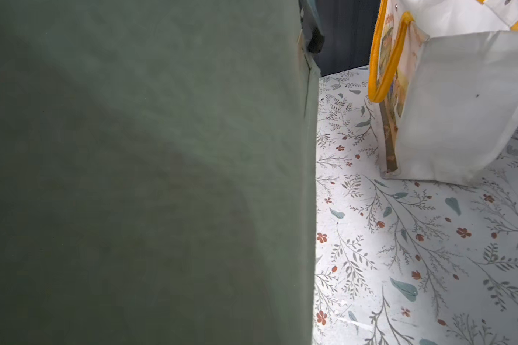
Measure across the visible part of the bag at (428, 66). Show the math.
Physical span ~ 27.7 cm
Edges: (375, 30), (517, 126)
Apparent span = sqrt((517 - 375)**2 + (126 - 30)**2) = 171 px
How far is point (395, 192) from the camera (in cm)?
42.6
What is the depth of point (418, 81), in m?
0.325
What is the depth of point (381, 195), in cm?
42.6
